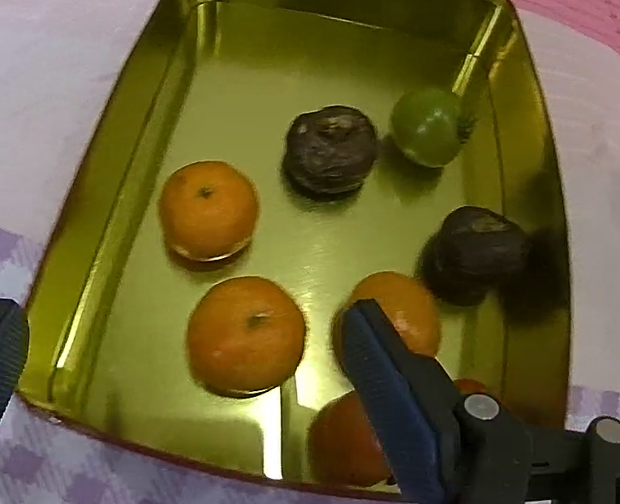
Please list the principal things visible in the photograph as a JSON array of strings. ["gold-coloured metal tray", "orange citrus fruits", "dark wrinkled round fruits", "green round fruit", "red round fruit", "gripper fingers", "checked cloth"]
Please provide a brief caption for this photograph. Assorted fruit in a gold-coloured tray
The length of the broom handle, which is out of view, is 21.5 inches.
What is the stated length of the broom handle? The stated length of the broom handle is 21.5 inches.
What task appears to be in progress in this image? A gripper appears to be reaching into a container to pick up a piece of fruit.
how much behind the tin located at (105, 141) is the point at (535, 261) 1.0 inches
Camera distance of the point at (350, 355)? 4.6 inches
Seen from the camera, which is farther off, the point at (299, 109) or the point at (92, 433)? the point at (299, 109)
